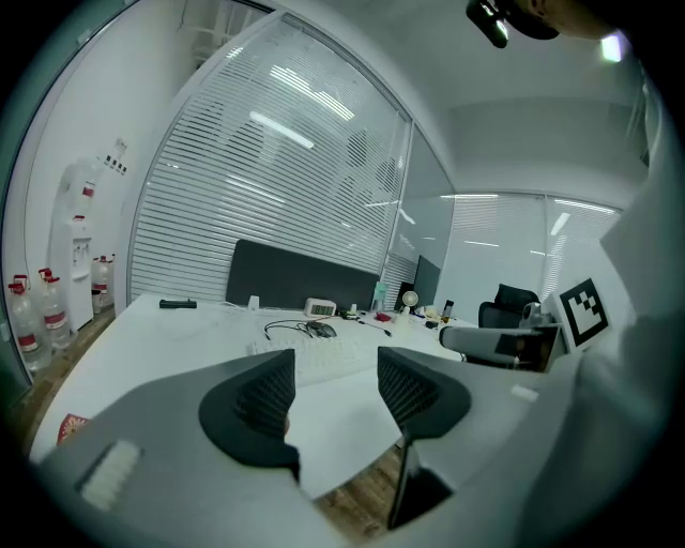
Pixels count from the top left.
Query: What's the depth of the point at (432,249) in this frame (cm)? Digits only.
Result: 159.4
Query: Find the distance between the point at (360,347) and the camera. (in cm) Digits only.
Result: 46.9
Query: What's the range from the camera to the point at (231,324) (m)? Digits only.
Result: 0.421
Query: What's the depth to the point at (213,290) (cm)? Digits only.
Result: 49.8
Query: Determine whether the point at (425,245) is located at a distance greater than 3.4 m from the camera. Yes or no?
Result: No
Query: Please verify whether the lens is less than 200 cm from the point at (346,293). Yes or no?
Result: Yes
